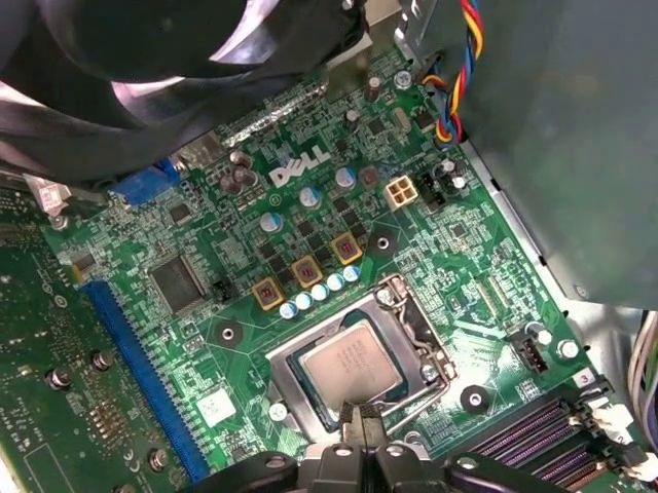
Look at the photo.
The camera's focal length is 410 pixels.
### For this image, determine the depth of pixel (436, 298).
17.1 cm

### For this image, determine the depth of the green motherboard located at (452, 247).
17.2 cm

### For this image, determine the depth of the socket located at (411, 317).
16.8 cm

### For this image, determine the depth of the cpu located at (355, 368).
16.4 cm

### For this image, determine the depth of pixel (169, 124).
11.9 cm

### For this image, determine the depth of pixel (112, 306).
16.8 cm

